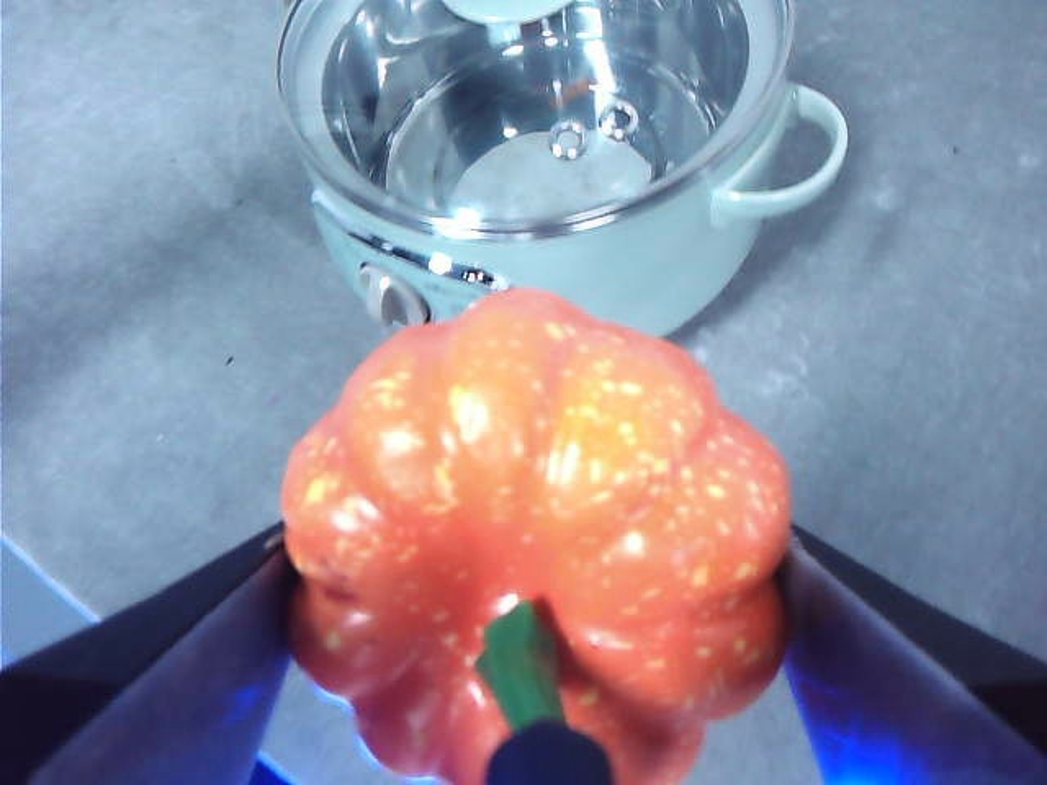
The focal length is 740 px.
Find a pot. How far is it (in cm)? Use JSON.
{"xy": [579, 151], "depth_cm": 47.0}
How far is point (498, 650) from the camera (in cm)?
9.1
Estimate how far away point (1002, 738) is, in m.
0.074
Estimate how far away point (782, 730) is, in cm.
33.3
